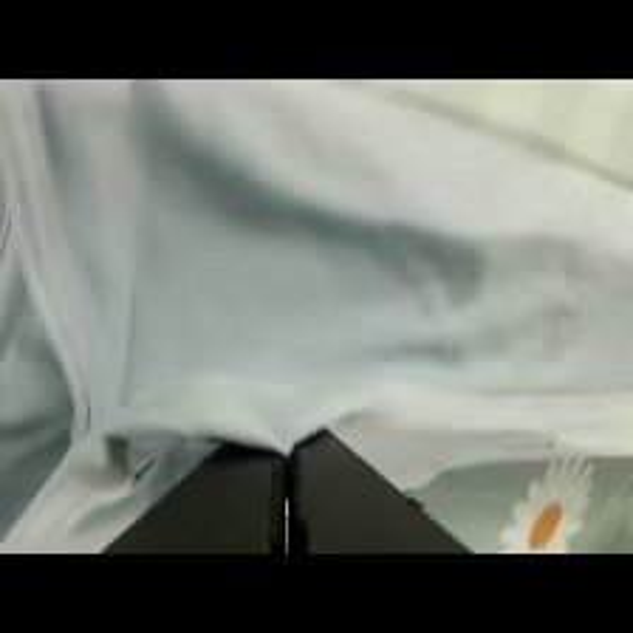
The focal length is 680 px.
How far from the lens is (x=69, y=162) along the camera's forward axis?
0.720 feet

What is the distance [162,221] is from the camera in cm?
24.8

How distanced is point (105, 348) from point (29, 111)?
0.279 feet

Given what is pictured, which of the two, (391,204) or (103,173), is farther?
(391,204)

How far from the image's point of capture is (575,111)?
0.366m

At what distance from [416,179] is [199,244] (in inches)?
4.42

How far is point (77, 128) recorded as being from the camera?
8.54 inches

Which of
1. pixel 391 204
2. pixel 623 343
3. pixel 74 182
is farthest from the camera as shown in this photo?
pixel 623 343

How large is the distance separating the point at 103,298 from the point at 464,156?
186 millimetres

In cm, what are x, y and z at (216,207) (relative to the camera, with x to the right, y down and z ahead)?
(-3.0, -4.6, 25.9)

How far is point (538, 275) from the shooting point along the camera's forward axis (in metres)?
0.395

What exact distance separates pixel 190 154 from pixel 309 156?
0.053m

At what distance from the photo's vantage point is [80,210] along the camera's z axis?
22.7 cm

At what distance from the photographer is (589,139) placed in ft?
1.251

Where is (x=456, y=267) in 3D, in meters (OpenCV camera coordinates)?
(0.083, -0.031, 0.350)

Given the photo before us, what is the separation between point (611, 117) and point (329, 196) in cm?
20.5

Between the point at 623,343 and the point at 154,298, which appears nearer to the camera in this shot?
the point at 154,298

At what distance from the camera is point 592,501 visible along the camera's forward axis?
0.531 metres

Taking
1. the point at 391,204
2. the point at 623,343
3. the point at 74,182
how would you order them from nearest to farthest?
the point at 74,182 → the point at 391,204 → the point at 623,343

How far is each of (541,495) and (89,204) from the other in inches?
15.25

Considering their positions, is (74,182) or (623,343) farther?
(623,343)

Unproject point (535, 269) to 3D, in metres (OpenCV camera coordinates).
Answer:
(0.139, -0.033, 0.392)

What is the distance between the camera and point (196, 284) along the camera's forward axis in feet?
0.875
